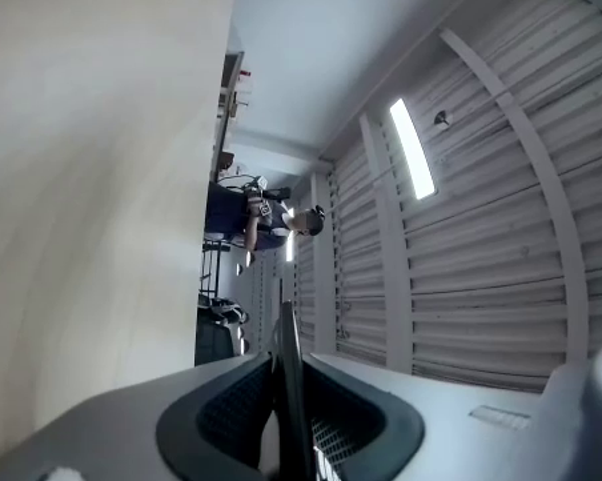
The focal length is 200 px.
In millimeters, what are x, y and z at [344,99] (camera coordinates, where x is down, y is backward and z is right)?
(-2202, -2799, 703)

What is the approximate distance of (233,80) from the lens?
1.78 metres

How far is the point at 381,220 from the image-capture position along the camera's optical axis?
8.451ft

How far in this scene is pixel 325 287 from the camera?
3568mm

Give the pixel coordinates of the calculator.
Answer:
(291, 375)

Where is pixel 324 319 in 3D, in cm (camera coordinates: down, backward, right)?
(138.2, -337.5, 42.7)

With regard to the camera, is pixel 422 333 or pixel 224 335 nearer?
pixel 224 335

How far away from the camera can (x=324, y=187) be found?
4243mm

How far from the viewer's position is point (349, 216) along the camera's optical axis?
3.59 metres

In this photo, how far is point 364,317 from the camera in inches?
112.63

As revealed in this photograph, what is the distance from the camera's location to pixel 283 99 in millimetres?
2797

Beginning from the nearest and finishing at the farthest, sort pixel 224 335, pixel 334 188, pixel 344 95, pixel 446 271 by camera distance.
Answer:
pixel 224 335 → pixel 446 271 → pixel 344 95 → pixel 334 188

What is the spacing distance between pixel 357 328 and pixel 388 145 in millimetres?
2868

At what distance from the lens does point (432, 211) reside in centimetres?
214.7

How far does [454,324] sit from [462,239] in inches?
33.89

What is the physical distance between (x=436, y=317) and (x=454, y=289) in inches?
14.48

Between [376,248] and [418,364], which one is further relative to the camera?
[376,248]

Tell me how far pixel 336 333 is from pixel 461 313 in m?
2.17
